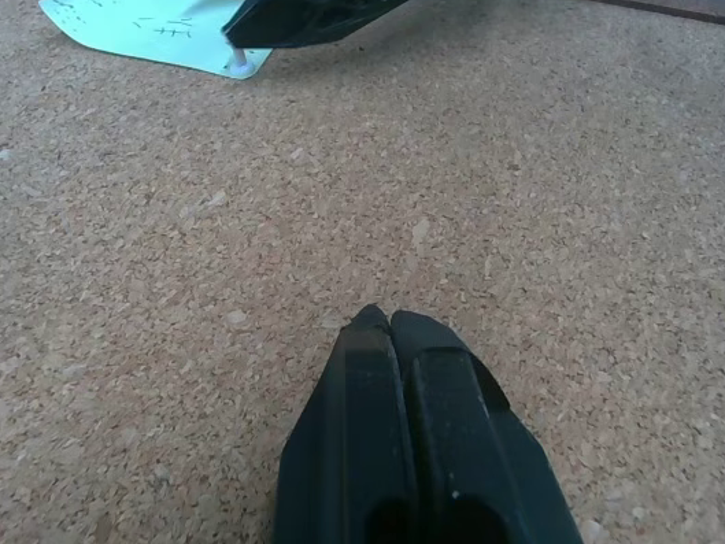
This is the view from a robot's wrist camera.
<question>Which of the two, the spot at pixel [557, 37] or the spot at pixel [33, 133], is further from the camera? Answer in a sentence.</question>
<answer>Between the spot at pixel [557, 37] and the spot at pixel [33, 133], the one lying at greater depth is the spot at pixel [557, 37].</answer>
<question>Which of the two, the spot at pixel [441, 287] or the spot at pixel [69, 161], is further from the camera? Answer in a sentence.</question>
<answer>Between the spot at pixel [441, 287] and the spot at pixel [69, 161], the one lying at greater depth is the spot at pixel [69, 161].</answer>
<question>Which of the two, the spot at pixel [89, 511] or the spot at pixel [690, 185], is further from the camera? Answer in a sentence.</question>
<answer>Between the spot at pixel [89, 511] and the spot at pixel [690, 185], the one lying at greater depth is the spot at pixel [690, 185].</answer>
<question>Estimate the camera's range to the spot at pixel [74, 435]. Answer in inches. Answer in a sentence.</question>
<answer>As far as I can tell, the spot at pixel [74, 435] is 3.6 inches from the camera.</answer>
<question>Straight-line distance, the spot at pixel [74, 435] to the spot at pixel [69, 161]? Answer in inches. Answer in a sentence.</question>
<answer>The distance of the spot at pixel [74, 435] from the spot at pixel [69, 161] is about 3.1 inches.</answer>
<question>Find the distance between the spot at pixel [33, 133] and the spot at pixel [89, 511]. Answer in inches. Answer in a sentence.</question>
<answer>The actual distance between the spot at pixel [33, 133] and the spot at pixel [89, 511] is close to 4.3 inches.</answer>
